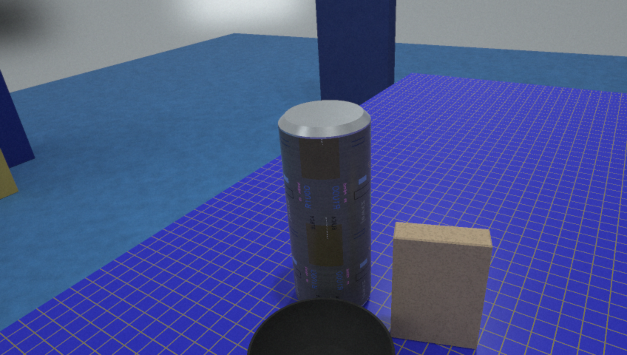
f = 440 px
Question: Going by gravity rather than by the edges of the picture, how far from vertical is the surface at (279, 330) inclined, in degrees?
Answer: 25 degrees.

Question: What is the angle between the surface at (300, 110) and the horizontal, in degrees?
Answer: 0 degrees.

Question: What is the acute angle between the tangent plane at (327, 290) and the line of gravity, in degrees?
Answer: 0 degrees.

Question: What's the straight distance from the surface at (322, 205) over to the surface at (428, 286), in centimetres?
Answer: 7.5 cm.

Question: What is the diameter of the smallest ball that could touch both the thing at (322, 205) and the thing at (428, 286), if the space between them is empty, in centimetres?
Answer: 2.0 cm.

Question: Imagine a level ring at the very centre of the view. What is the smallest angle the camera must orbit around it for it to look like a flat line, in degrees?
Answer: 28 degrees.

